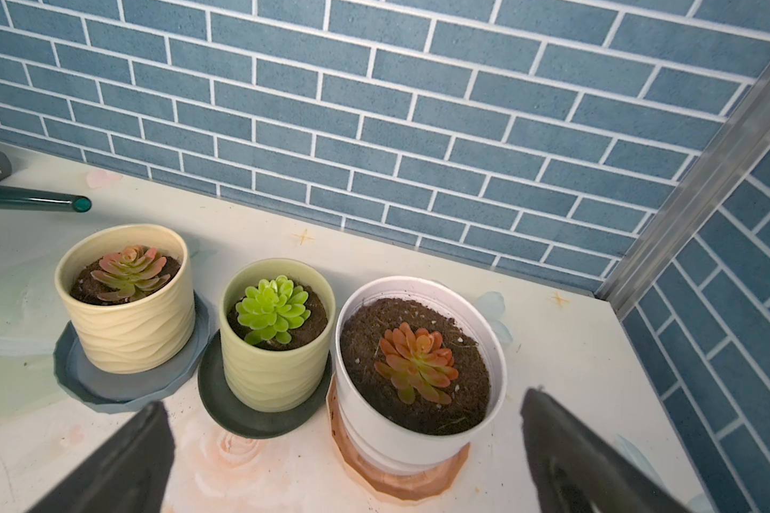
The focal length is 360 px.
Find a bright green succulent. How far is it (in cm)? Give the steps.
Pixel: (274, 312)
Edges: (237, 316), (303, 306)
Span in pixels = sqrt((303 - 237)^2 + (316 - 306)^2) = 67 px
Actual span ≈ 5.9 cm
Depth = focal length * actual span / span in pixels = 360 * 5.9 / 67 = 31.7 cm
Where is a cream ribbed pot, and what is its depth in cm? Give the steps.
Pixel: (135, 334)
Edges: (103, 229), (164, 362)
Span in pixels = sqrt((164 - 103)^2 + (362 - 229)^2) = 146 px
Actual span ≈ 13.2 cm
Depth = focal length * actual span / span in pixels = 360 * 13.2 / 146 = 32.5 cm
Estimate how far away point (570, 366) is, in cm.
43.6
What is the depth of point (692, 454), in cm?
40.5
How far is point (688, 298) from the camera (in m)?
0.450
